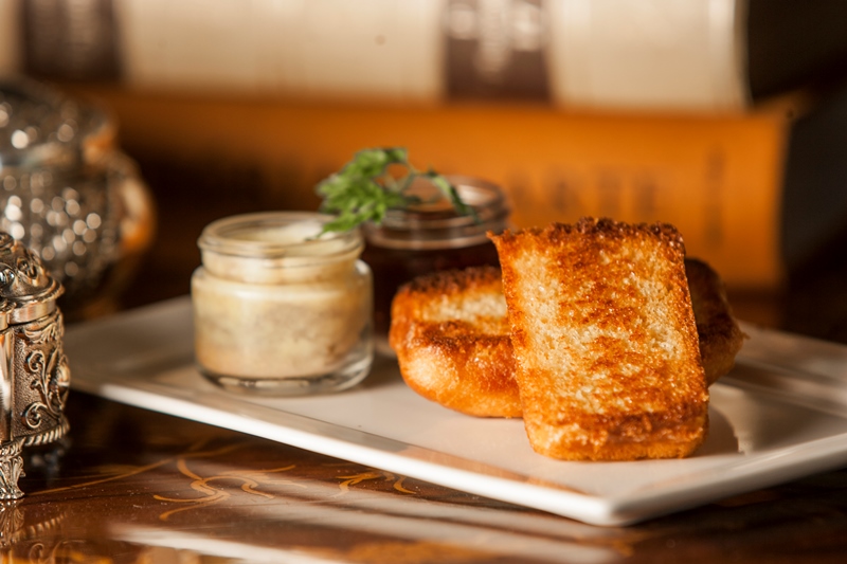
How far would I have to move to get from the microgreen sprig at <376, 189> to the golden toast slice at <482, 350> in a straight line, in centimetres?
That's roughly 7.9 centimetres.
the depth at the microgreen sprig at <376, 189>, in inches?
Roughly 21.1 inches.
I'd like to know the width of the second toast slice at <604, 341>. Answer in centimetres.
Around 5.2 centimetres, I'd say.
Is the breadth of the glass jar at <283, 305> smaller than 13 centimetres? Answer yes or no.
yes
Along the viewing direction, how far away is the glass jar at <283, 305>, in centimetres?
It's roughly 50.9 centimetres from the lens.
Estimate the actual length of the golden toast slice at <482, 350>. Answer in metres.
Around 0.102 metres long.
